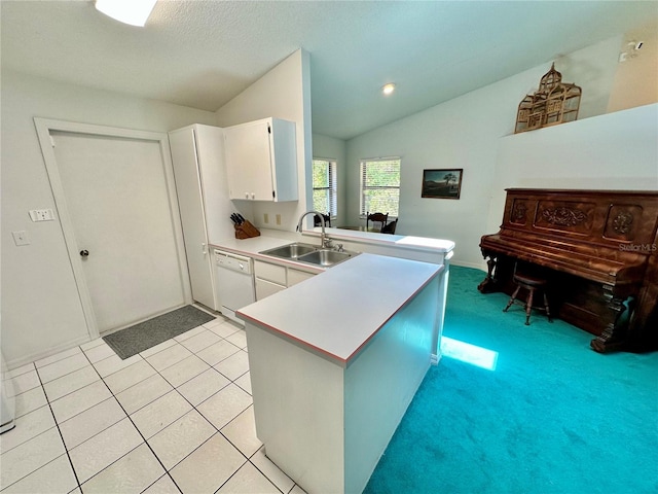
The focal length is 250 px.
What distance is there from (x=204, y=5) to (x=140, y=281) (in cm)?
277

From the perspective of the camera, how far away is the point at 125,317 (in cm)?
291

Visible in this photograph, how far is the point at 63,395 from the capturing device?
6.32 feet

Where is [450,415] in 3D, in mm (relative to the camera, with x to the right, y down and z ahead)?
(826, 1140, 1707)

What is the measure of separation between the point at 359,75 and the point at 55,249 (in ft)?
11.7

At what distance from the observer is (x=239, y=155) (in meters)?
2.70

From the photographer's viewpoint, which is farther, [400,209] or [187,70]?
[400,209]

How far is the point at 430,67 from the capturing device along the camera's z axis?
117 inches

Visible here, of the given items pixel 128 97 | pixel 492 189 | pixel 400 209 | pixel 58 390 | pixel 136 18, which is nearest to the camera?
pixel 136 18

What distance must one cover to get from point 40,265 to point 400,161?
523 cm

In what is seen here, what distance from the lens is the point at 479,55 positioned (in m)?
2.89

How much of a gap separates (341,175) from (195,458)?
5.37m

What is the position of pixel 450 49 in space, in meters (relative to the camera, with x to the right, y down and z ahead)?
(1.30, -2.10, 2.68)

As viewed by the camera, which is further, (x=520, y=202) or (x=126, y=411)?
(x=520, y=202)

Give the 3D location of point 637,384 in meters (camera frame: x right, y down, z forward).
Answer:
(2.37, 1.05, 1.93)

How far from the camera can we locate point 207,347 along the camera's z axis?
2.49 m

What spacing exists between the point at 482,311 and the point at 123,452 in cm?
347

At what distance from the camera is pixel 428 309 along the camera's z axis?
73.3 inches

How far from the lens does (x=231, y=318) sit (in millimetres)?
2916

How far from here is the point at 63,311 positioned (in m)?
2.41

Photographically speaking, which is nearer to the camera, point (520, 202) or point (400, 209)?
point (520, 202)

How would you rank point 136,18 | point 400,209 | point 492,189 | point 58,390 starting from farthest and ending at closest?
point 400,209, point 492,189, point 58,390, point 136,18

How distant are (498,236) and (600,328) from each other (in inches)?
51.2
